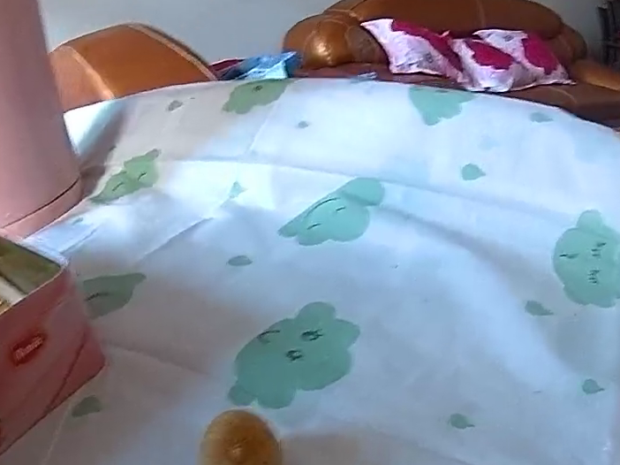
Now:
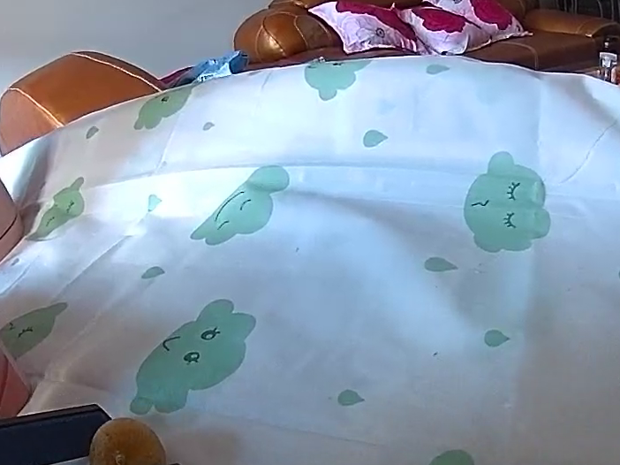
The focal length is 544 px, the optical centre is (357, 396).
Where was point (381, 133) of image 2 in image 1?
[479, 169]
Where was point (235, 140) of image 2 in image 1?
[331, 144]
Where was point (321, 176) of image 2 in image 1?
[416, 198]
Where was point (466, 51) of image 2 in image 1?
[510, 90]
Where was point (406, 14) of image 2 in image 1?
[457, 44]
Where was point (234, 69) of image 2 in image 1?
[288, 70]
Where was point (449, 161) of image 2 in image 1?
[541, 208]
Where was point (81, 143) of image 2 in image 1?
[162, 114]
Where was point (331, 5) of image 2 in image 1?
[386, 22]
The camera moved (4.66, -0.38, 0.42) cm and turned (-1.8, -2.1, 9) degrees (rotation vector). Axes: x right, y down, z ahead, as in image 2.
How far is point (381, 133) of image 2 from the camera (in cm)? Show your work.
In image 1: (479, 169)
Lens distortion: too large to triangulate
Depth ~ 28.2 cm
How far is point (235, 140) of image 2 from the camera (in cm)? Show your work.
In image 1: (331, 144)
Lens distortion: too large to triangulate
Depth ~ 31.0 cm
